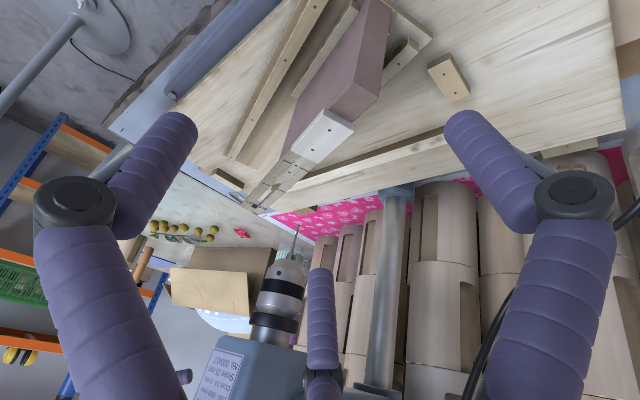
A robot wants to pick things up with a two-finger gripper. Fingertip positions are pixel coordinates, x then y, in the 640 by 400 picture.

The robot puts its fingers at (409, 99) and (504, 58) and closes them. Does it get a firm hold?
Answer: Yes

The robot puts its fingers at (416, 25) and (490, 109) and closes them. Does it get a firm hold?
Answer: No

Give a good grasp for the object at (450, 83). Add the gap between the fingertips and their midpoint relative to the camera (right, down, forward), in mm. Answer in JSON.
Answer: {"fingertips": [[421, 89], [481, 62]], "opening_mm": 37, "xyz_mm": [81, -77, 194]}

